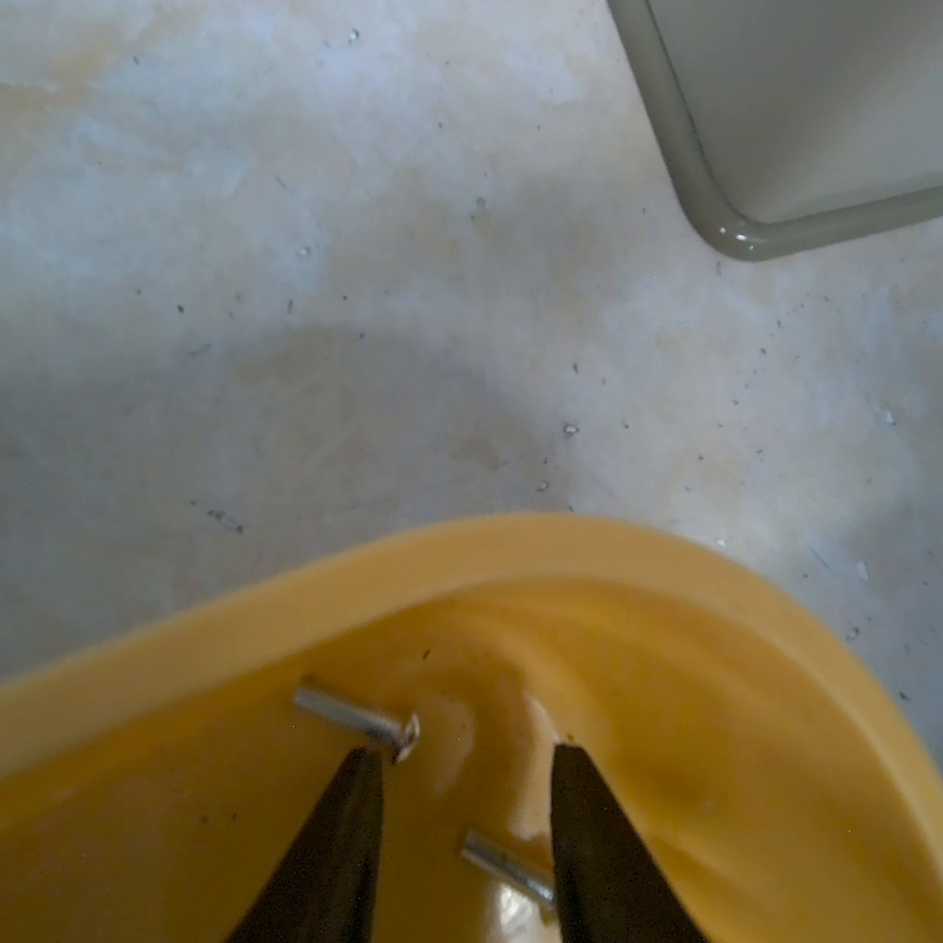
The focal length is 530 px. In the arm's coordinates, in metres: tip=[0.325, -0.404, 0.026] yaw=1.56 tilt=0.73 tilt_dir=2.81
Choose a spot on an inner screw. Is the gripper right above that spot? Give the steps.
Inner screw: at (506, 870)
Going straight down, the gripper lands at: (478, 757)
Offset right in the picture ≈ 0.005 m
Offset up in the picture ≈ -0.019 m
Picture right, in the arm's axes = (cos(yaw), sin(yaw)) = (cos(1.56), sin(1.56)) = (0.011, 1.000)
Picture up, in the arm's axes = (-sin(yaw), cos(yaw)) = (-1.000, 0.011)
Move = offset right × picture right + offset up × picture up = 0.005 × (0.011, 1.000) + (-0.019) × (-1.000, 0.011) = (0.019, 0.005) m
Target = tip + move = (0.325, -0.404) + (0.019, 0.005) = (0.344, -0.399) m
Distance to move = √(0.019² + 0.005²) = 0.01965 m
Lined up (within 0.02 m)? 0.01965 < 0.02, so yes
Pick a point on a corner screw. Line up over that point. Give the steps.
Corner screw: at (353, 724)
Going straight down, the gripper lands at: (478, 757)
Offset right in the picture ≈ -0.024 m
Offset up in the picture ≈ 0.007 m
Picture right, in the arm's axes = (cos(yaw), sin(yaw)) = (cos(1.56), sin(1.56)) = (0.011, 1.000)
Picture up, in the arm's axes = (-sin(yaw), cos(yaw)) = (-1.000, 0.011)
Move = offset right × picture right + offset up × picture up = -0.024 × (0.011, 1.000) + 0.007 × (-1.000, 0.011) = (-0.007, -0.024) m
Target = tip + move = (0.325, -0.404) + (-0.007, -0.024) = (0.318, -0.428) m
Distance to move = √((-0.007)² + (-0.024)²) = 0.025 m
Lined up already (within 0.02 m)? 0.025 ≥ 0.02, so no
